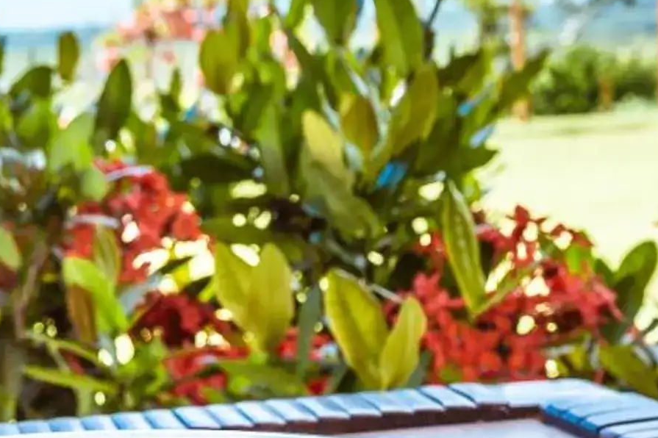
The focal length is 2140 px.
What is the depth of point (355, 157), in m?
1.418
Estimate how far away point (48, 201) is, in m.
1.447
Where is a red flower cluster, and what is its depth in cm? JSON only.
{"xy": [521, 307], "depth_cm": 141.3}
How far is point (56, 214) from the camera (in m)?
1.451
